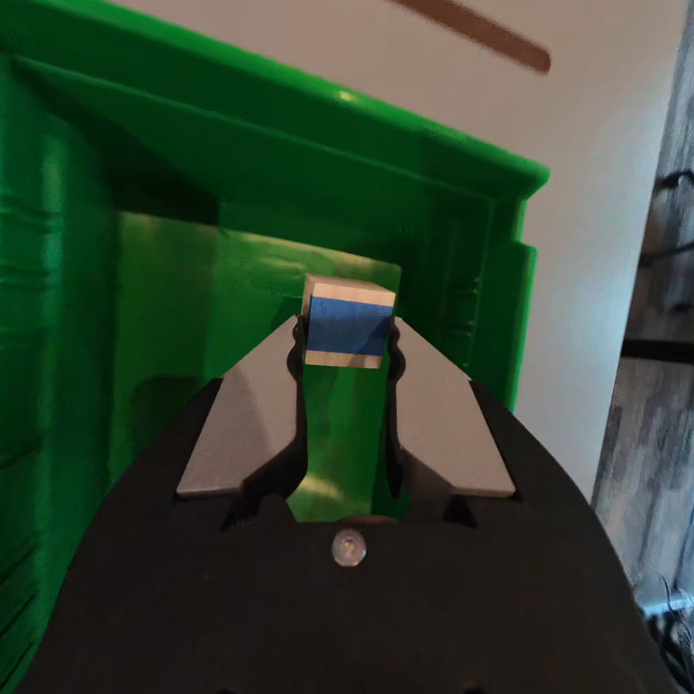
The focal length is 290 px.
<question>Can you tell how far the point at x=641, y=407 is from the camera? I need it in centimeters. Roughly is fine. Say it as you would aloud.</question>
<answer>One hundred fifty centimetres.</answer>
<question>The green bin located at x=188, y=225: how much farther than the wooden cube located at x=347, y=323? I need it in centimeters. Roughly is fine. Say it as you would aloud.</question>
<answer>Four centimetres.</answer>
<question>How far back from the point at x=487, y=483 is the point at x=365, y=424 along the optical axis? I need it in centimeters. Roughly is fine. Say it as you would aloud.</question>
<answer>Sixteen centimetres.</answer>
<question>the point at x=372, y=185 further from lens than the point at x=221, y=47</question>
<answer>Yes.</answer>
